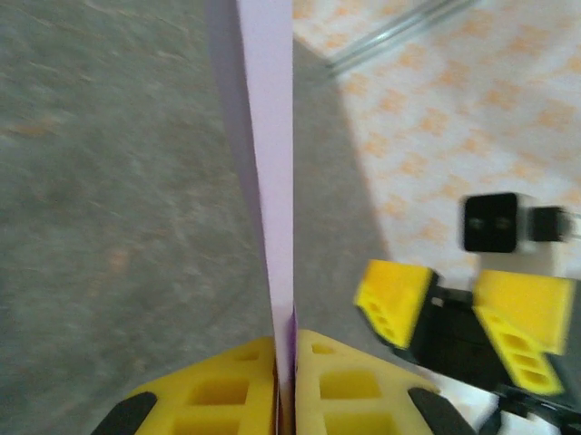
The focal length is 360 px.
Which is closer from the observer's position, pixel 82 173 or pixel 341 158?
pixel 82 173

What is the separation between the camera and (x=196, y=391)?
0.216 ft

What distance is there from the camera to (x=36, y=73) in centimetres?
23.7

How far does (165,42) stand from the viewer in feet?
1.159

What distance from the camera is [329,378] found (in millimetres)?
70

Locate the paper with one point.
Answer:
(270, 163)

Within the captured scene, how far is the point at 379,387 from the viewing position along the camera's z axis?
0.209 ft

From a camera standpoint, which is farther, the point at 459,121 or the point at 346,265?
the point at 459,121

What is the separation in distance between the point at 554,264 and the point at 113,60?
0.356m

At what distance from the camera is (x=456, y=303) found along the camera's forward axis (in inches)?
9.71

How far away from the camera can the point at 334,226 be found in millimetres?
565

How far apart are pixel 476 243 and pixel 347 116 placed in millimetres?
580

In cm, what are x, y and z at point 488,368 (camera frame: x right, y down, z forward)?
(11.8, 8.7, 20.5)

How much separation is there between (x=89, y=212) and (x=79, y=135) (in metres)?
0.057

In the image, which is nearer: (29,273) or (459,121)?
(29,273)

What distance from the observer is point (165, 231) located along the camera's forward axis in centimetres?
29.1

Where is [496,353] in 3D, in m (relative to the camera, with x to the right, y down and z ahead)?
(0.123, 0.080, 0.207)

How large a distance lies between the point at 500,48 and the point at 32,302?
2.562 feet
